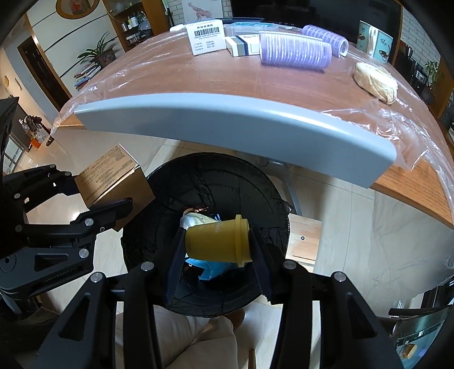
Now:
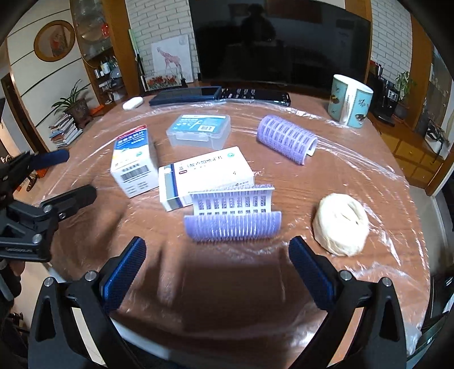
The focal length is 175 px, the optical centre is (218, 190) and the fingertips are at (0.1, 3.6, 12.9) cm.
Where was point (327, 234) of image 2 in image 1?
[367, 73]
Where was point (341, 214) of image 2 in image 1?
[375, 69]
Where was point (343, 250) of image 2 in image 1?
[382, 88]
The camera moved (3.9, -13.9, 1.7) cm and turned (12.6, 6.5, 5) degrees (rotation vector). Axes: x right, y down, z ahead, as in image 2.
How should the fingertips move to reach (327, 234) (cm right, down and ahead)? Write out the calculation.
Same point in image 1: (367, 73)
Lens distortion: too large to triangulate
Depth by eye ≈ 11.7 cm
Right of the camera ≈ 8.7 cm
Down from the camera ≈ 3.5 cm
Offset = (right, down, depth) − fingertips = (8.7, 3.5, 11.7) − (0.1, 3.6, 12.9) = (8.6, -0.1, -1.2) cm
Between the fingers? no
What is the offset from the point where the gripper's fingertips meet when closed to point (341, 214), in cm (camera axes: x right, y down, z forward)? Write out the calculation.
Same point in image 1: (375, 69)
Lens distortion: too large to triangulate
Depth by eye ≈ 12.0 cm
Right of the camera ≈ 10.4 cm
Down from the camera ≈ 2.0 cm
Offset = (right, down, depth) − fingertips = (10.4, 2.0, 12.0) − (0.1, 3.6, 12.9) = (10.3, -1.6, -0.9) cm
Between the fingers? no
